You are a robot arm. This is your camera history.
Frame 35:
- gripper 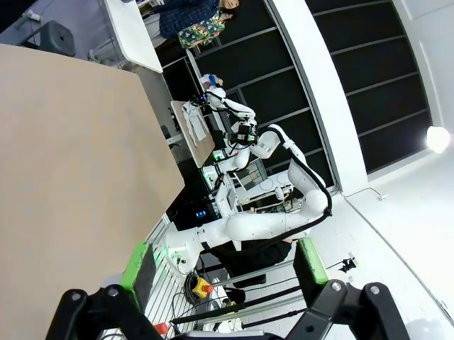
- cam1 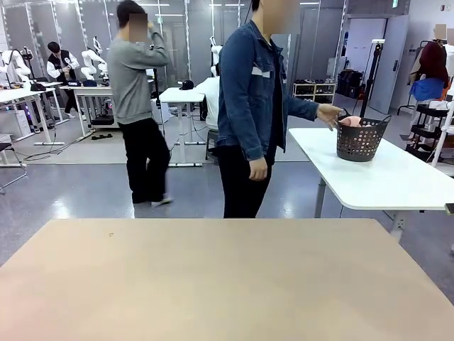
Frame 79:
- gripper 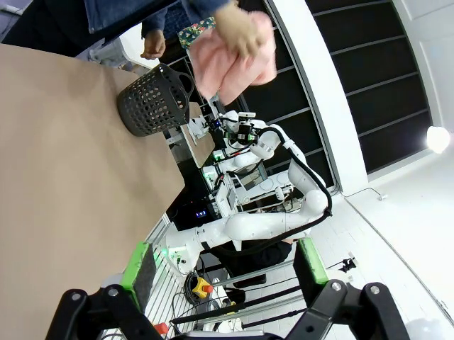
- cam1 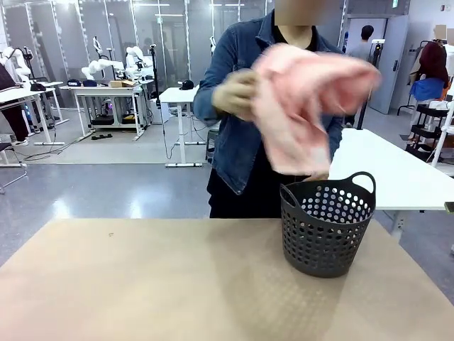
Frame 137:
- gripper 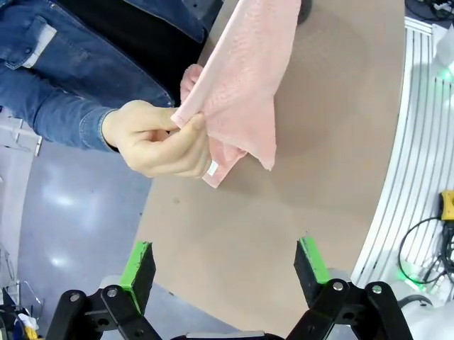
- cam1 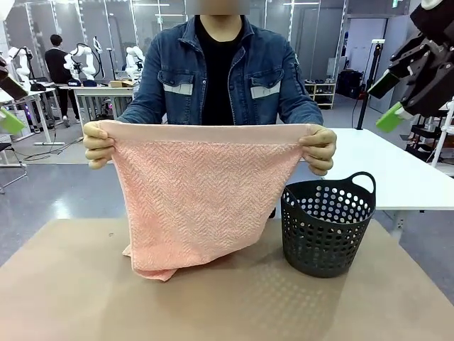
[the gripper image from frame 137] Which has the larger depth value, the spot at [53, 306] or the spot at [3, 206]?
My answer is the spot at [3, 206].

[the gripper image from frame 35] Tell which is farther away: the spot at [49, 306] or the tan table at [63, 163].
The tan table at [63, 163] is more distant.

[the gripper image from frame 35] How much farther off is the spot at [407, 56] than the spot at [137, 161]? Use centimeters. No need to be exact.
Looks like 269 centimetres.

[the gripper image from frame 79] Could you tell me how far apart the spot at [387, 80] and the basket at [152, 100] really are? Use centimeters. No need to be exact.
447 centimetres or so.

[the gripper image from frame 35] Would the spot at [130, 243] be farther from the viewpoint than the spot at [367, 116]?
No.

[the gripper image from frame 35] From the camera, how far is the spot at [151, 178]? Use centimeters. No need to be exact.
I'd estimate 91 centimetres.

